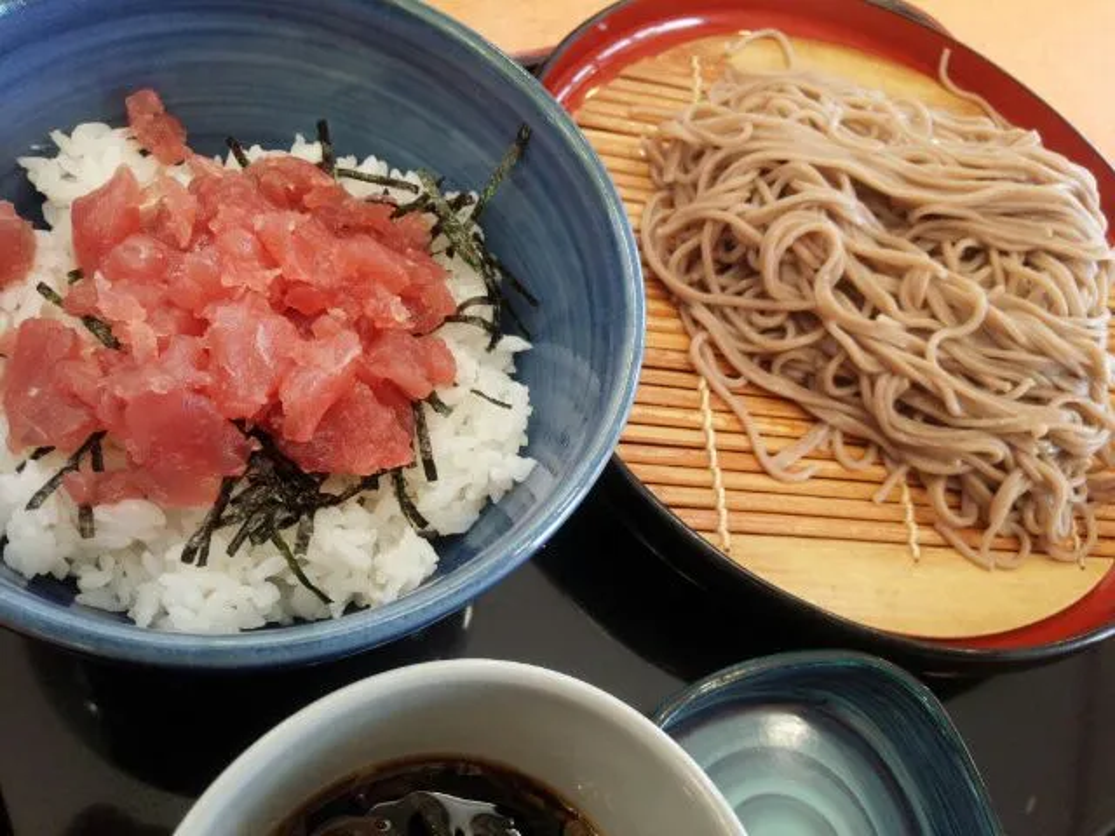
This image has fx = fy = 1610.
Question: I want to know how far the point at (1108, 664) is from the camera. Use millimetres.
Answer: Approx. 444 mm.

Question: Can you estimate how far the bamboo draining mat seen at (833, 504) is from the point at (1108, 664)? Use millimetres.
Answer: Approx. 87 mm.

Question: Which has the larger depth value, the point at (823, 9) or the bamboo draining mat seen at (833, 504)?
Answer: The point at (823, 9).

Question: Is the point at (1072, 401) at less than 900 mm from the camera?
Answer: Yes.

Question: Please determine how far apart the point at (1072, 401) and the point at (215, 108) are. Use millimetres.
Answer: Approx. 263 mm.

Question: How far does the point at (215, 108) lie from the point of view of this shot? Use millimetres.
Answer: Approx. 415 mm.

